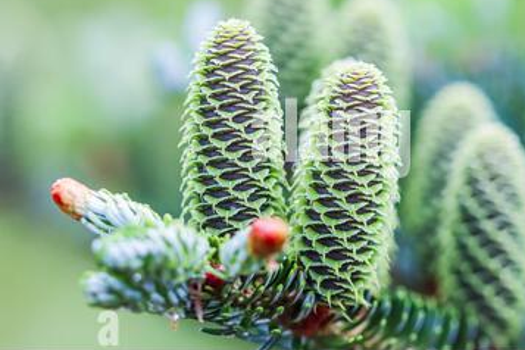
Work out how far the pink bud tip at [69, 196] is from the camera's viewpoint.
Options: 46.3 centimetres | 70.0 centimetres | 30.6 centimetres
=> 30.6 centimetres
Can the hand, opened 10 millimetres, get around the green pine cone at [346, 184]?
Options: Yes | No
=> No
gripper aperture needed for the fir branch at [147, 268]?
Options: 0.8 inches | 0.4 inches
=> 0.8 inches
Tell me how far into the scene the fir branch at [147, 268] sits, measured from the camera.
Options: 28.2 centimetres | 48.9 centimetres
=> 28.2 centimetres
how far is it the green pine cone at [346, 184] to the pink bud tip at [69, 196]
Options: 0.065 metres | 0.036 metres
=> 0.065 metres
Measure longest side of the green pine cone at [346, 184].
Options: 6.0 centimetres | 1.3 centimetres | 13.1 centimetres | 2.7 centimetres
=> 6.0 centimetres
